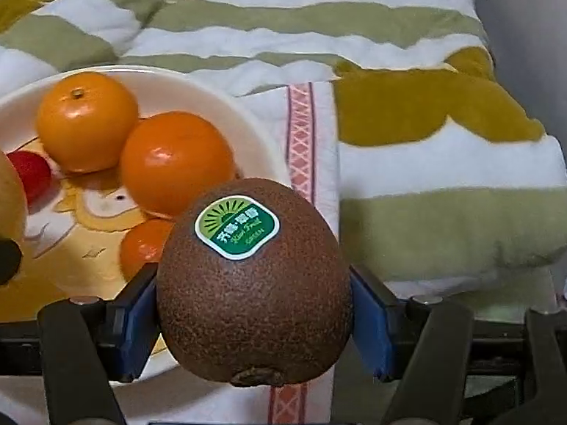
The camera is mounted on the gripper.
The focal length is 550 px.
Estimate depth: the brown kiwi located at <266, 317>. 11.2 cm.
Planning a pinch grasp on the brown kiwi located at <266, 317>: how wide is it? 4.4 cm.
